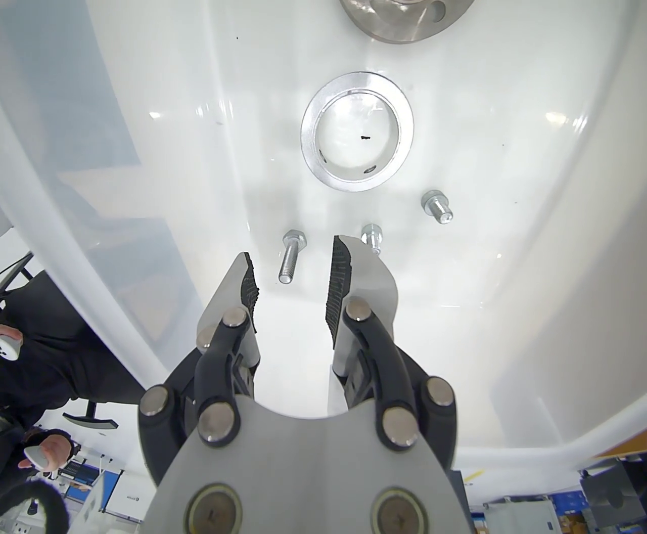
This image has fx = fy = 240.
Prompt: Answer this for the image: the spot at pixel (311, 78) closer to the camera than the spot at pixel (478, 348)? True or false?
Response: True

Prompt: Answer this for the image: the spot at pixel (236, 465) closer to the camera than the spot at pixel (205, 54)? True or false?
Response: True

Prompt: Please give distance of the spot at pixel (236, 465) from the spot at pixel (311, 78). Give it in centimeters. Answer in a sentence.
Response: That's roughly 13.5 cm.

